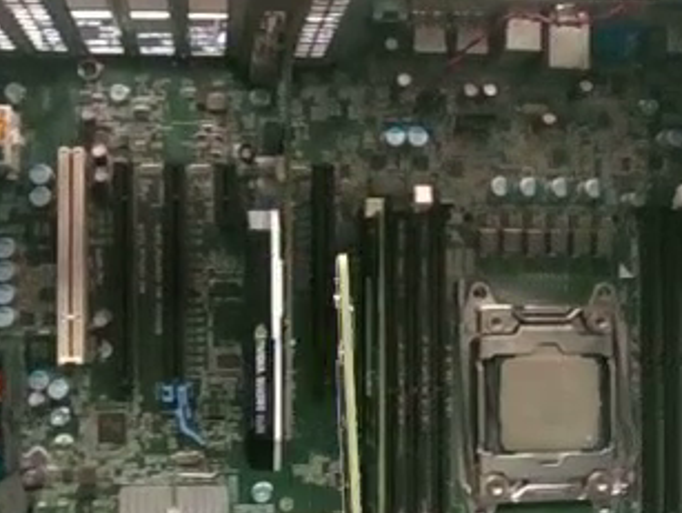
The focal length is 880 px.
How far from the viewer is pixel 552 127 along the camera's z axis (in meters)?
0.39

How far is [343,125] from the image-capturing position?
14.77 inches

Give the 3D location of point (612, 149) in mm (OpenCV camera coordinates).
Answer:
(118, -46, 392)

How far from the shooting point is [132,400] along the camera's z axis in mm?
355

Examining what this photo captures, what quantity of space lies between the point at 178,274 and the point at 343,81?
107 millimetres

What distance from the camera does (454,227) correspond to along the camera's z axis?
0.38m

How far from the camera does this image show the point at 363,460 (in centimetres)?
36.0

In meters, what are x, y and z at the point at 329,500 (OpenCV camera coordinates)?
(-0.005, 0.103, 0.366)

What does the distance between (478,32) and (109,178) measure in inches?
6.40

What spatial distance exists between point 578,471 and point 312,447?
4.49 inches

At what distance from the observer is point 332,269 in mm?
366

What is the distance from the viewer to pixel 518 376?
1.223ft

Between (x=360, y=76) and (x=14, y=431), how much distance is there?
20.2 cm

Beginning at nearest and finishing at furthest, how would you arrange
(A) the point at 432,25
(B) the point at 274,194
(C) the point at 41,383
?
(B) the point at 274,194 → (C) the point at 41,383 → (A) the point at 432,25

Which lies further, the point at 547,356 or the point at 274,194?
the point at 547,356

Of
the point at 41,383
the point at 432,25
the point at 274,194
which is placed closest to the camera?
the point at 274,194

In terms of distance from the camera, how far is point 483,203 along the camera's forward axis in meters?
0.38

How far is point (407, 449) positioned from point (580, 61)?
17.4 cm

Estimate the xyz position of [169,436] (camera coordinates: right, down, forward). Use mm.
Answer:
(-70, 74, 357)

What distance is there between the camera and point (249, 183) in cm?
36.5

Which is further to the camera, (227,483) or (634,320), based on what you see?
(634,320)

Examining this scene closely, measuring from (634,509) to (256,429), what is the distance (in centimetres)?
18.8
